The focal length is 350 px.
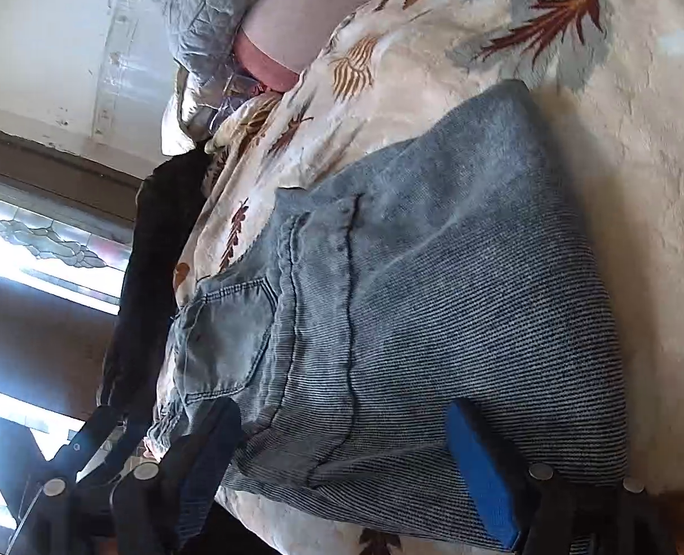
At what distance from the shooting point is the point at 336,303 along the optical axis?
17.5 cm

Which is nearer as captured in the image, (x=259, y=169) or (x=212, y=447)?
(x=212, y=447)

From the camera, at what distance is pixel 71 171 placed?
1075 mm

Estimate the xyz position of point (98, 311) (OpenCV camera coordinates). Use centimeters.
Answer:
(-88.3, 10.2, 102.9)

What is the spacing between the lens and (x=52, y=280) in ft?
3.125

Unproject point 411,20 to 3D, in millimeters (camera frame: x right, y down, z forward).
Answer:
(65, -245, 257)

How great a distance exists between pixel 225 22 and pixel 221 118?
0.867 ft

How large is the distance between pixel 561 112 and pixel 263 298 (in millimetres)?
243

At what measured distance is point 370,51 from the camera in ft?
1.017

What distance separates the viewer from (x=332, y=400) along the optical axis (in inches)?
6.18

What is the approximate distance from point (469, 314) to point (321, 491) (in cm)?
9.6

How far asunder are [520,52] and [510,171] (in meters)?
0.106

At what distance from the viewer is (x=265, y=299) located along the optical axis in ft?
0.898

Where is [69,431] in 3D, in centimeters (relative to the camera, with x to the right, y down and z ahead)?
(-96.1, 51.2, 84.5)

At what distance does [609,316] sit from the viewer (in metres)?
0.078

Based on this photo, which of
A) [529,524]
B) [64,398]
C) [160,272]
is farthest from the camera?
[64,398]

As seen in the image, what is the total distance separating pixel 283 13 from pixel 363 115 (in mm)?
446

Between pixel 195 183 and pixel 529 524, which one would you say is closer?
pixel 529 524

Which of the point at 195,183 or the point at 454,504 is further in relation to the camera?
the point at 195,183

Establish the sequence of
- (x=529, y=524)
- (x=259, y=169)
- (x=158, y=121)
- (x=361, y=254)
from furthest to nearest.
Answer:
(x=158, y=121) → (x=259, y=169) → (x=361, y=254) → (x=529, y=524)

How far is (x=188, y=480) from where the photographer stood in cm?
6.7

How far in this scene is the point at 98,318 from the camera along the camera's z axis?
1.021m

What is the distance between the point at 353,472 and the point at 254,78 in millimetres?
786
